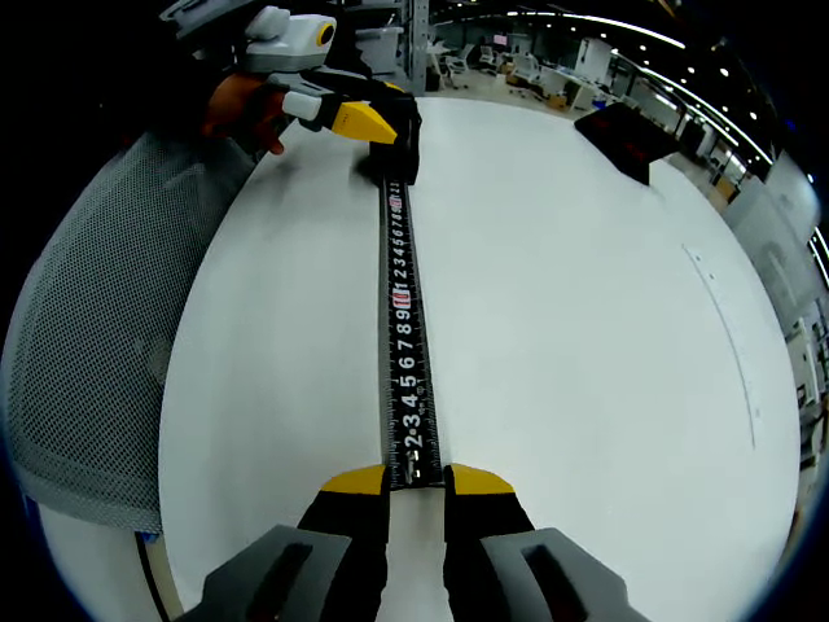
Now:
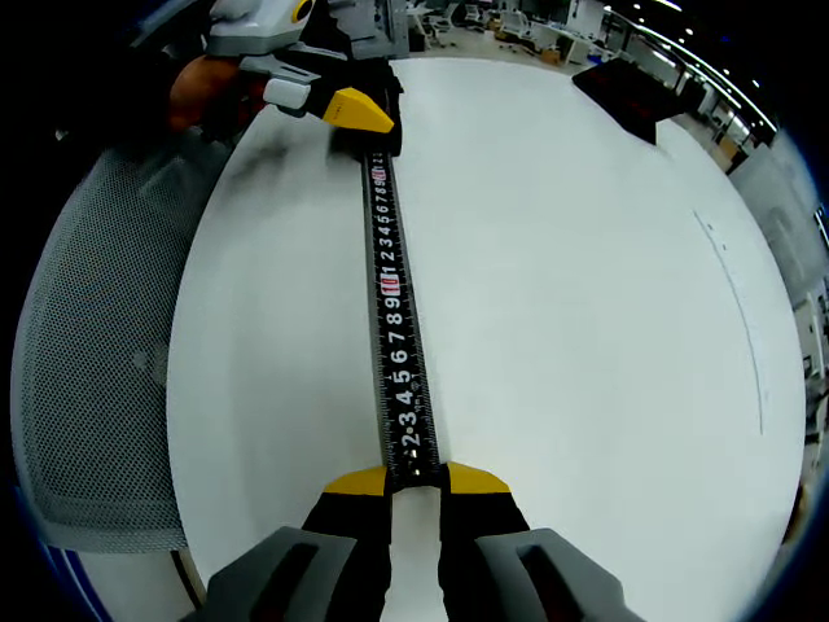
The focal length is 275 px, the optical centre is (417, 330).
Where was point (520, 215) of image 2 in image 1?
[523, 246]
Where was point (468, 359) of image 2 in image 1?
[470, 370]
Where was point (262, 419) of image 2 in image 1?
[261, 413]
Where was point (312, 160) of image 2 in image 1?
[335, 182]
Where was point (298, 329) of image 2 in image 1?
[308, 331]
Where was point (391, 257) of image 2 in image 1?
[404, 274]
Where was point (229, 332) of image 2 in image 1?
[238, 327]
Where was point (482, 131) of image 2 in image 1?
[492, 169]
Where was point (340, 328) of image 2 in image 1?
[349, 333]
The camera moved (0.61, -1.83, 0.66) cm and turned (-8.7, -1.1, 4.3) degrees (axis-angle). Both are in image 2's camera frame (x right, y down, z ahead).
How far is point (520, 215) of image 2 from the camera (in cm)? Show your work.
Match in image 1: (523, 246)
Lens distortion: too large to triangulate
Depth by eye ≈ 17.4 cm
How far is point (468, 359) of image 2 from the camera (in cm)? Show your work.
Match in image 1: (470, 370)
Lens distortion: small
With the camera's turn undone = (470, 370) rotated by (8.7, 1.1, -4.3) degrees = (476, 324)
Parallax in y = 324 − 359 = -35 px
Pixels from centre = 324 − 330 = -6 px
Depth = (focal length × move down − pixels from centre × move ahead) / parallax = (275 × (-1.83) − (-6) × 0.66) / (-35) = (-503.25 − (-3.96)) / (-35) = -499.29 / (-35) = 14.3 cm
